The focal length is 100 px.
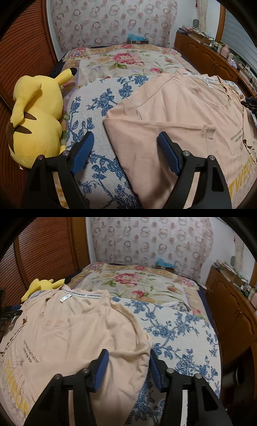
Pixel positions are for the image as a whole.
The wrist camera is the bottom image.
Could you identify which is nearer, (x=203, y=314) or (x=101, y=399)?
(x=101, y=399)

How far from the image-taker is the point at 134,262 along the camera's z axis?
1.603m

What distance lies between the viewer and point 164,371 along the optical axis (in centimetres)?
7.8

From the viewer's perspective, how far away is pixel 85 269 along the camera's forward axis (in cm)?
92.7

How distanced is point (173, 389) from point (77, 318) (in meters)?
0.155

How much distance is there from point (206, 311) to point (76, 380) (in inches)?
28.68

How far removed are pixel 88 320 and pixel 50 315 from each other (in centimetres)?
9.2

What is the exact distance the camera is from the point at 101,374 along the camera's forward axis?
0.271ft

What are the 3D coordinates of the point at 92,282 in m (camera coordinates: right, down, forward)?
(-0.268, -0.351, 0.692)

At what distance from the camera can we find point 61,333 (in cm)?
13.3

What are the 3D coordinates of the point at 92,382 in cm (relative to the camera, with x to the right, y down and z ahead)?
(-2.7, 4.1, 6.7)

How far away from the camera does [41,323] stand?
0.144m

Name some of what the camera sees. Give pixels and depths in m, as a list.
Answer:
- bed [144,284]: 0.668 m

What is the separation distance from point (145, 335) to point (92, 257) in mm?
2354

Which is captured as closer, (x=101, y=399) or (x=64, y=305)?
(x=101, y=399)

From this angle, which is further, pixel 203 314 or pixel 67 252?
pixel 67 252

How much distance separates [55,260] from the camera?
695 mm

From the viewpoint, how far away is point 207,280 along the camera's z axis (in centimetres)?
128.7
